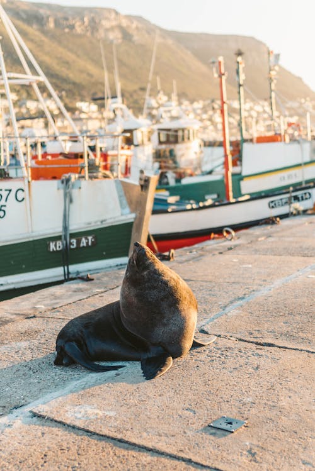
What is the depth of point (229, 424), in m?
3.45
